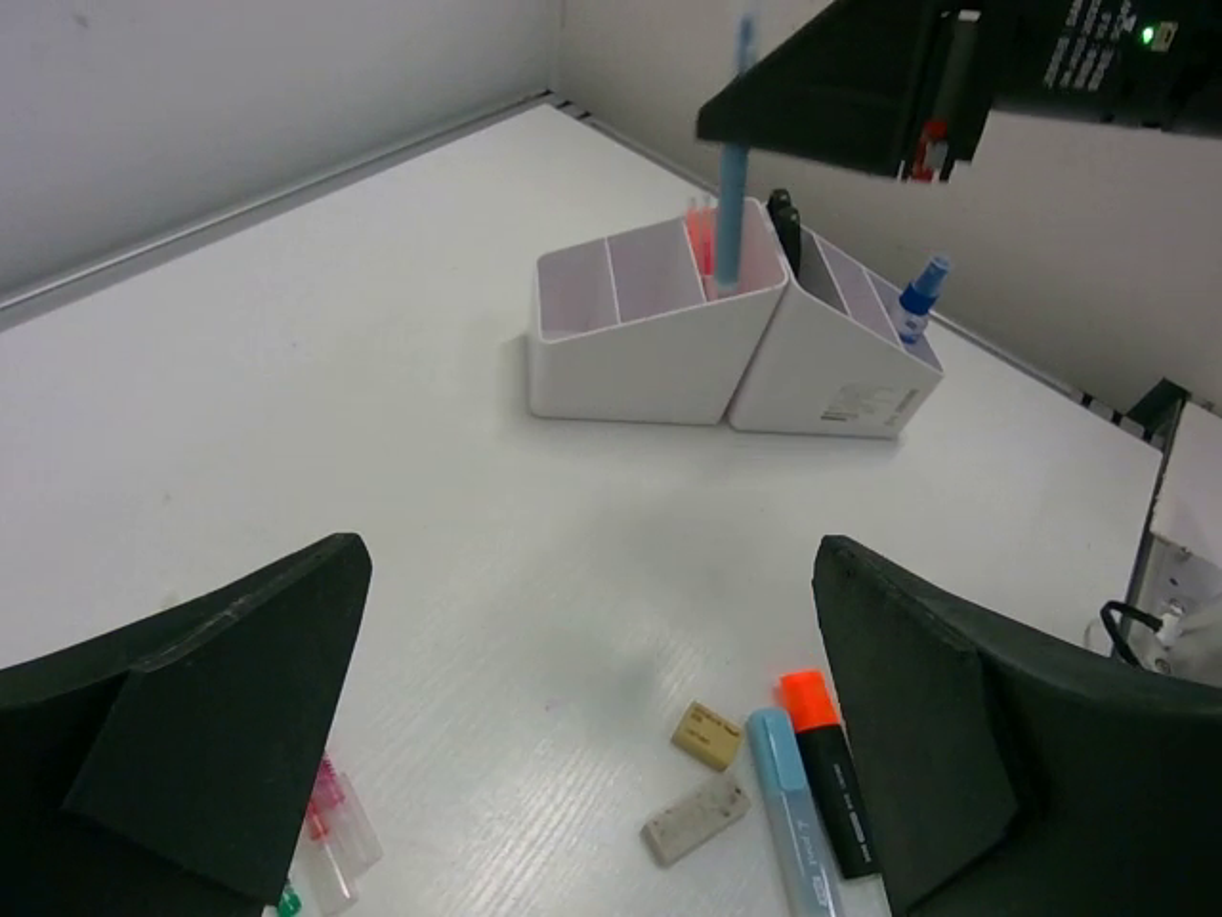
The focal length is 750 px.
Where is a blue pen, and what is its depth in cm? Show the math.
Location: (804, 851)
Endpoints: (770, 820), (814, 809)
Size in pixels = sqrt((814 - 770)**2 + (820 - 809)**2) = 45 px
Actual size ~ 2.3 cm
Distance = focal length * actual size / size in pixels = 750 * 2.3 / 45 = 38.3 cm
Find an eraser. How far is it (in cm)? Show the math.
Location: (707, 734)
Endpoints: (680, 720), (736, 753)
Size in pixels = sqrt((736 - 680)**2 + (753 - 720)**2) = 65 px
Actual size ~ 3.3 cm
Distance = focal length * actual size / size in pixels = 750 * 3.3 / 65 = 38.1 cm
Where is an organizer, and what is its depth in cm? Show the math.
Location: (631, 342)
Endpoints: (657, 224), (657, 421)
Size in pixels = 421 - 224 = 197 px
Actual size ~ 13.5 cm
Distance = focal length * actual size / size in pixels = 750 * 13.5 / 197 = 51.4 cm
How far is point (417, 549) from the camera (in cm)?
43.9
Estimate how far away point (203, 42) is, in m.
0.558
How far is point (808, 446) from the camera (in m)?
0.553
